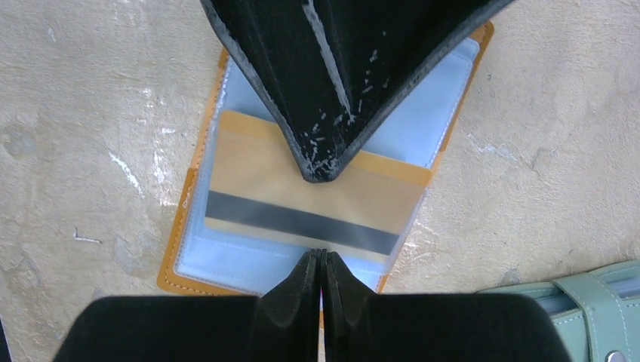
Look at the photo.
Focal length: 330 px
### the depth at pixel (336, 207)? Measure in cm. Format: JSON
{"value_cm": 14.2}

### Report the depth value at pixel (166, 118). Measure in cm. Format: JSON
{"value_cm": 13.6}

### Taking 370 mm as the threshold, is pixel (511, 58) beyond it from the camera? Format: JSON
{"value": false}

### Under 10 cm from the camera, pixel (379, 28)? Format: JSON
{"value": true}

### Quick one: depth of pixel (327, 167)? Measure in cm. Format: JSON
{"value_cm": 12.1}

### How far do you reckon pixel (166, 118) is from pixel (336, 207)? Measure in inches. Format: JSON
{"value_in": 3.2}

